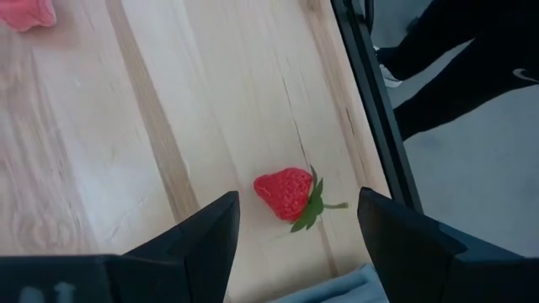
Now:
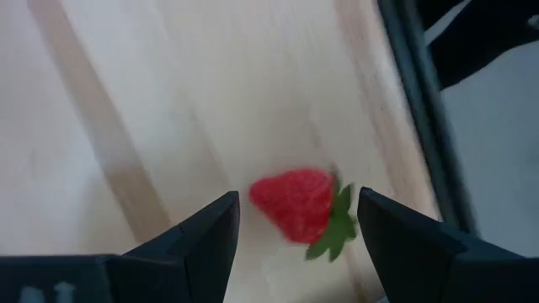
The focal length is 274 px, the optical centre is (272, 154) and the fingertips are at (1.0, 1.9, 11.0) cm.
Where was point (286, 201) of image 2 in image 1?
[278, 190]
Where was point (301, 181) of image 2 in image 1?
[290, 177]
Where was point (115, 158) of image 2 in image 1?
[165, 155]
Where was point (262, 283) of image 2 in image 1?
[260, 256]
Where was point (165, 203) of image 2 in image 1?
[195, 191]
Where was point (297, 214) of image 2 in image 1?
[285, 198]
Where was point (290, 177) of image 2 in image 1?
[283, 174]
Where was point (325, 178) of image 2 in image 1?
[306, 174]
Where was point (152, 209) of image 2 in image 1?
[187, 196]
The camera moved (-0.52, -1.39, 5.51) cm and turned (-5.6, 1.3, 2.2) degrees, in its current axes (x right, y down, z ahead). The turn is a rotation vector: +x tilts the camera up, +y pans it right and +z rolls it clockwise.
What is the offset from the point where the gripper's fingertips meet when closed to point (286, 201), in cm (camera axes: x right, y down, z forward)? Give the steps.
Match in image 1: (278, 190)
Lens distortion: small
With the camera's turn undone = (278, 190) rotated by (5.6, -1.3, -2.2) degrees = (273, 163)
Shift in y = 163 - 201 = -38 px
Pixels from centre = 163 - 154 = 9 px
Depth = (focal length × move down - pixels from centre × move ahead) / shift = (274 × (-1.39) - 9 × 5.51) / (-38) = (-380.86 - 49.59) / (-38) = -430.45 / (-38) = 11.3 cm
Right of the camera = (x - centre x) × depth / focal length = (286 - 272) × 11.3 / 274 = 0.6 cm
Down from the camera = (y - centre y) × depth / focal length = (201 - 154) × 11.3 / 274 = 1.9 cm
Offset = (right, down, depth) - fingertips = (0.6, 1.9, 11.3) - (1.0, 1.9, 11.0) = (-0.4, 0.0, 0.3) cm
If I closed now, would that point be between the fingertips? yes
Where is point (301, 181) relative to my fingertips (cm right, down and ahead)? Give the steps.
Match in image 1: (290, 177)
Lens distortion: small
With the camera's turn undone = (290, 177) rotated by (5.6, -1.3, -2.2) degrees = (284, 150)
Shift in y = 150 - 181 = -31 px
Pixels from centre = 150 - 154 = -4 px
Depth = (focal length × move down - pixels from centre × move ahead) / shift = (274 × (-1.39) - (-4) × 5.51) / (-31) = (-380.86 - (-22.04)) / (-31) = -358.82 / (-31) = 11.6 cm
Right of the camera = (x - centre x) × depth / focal length = (301 - 272) × 11.6 / 274 = 1.2 cm
Down from the camera = (y - centre y) × depth / focal length = (181 - 154) × 11.6 / 274 = 1.1 cm
Offset = (right, down, depth) - fingertips = (1.2, 1.1, 11.6) - (1.0, 1.9, 11.0) = (0.2, -0.8, 0.6) cm
If I closed now, would that point be between the fingertips? maybe
